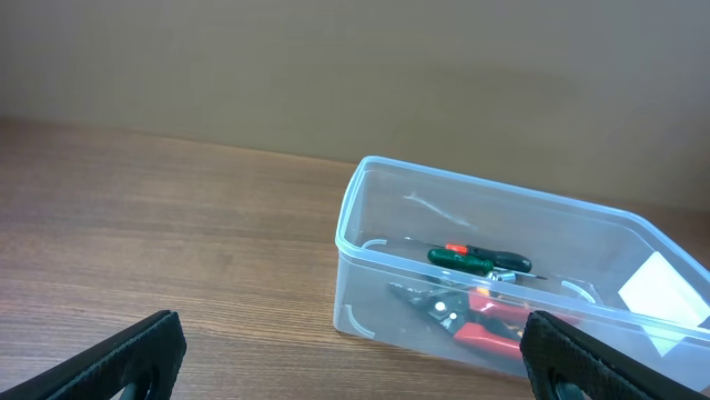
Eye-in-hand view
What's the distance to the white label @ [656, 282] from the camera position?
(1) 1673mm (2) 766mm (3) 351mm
3
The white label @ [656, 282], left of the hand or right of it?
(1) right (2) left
1
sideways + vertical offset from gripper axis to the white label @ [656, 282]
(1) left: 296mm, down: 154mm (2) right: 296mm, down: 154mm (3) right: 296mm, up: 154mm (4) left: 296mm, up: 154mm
2
